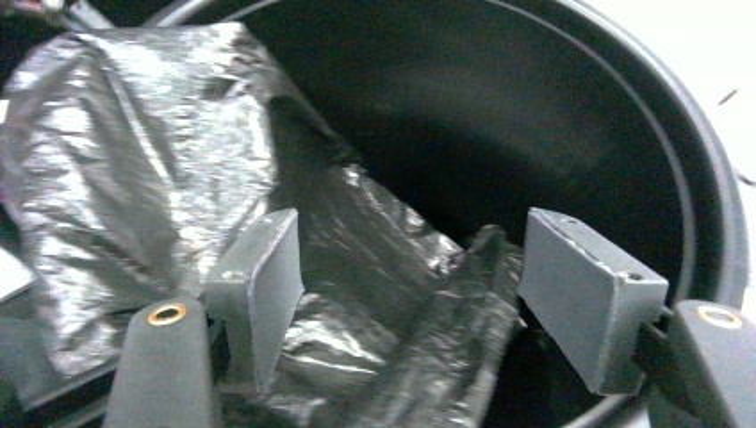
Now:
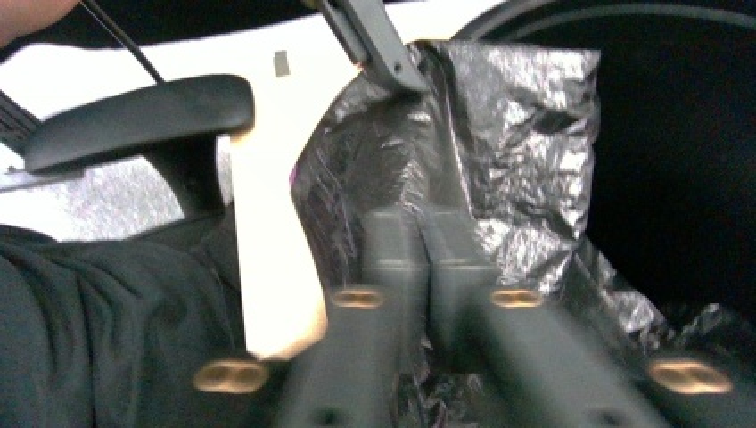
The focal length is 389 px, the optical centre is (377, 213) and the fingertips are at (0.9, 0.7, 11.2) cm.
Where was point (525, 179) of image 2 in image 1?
[208, 144]
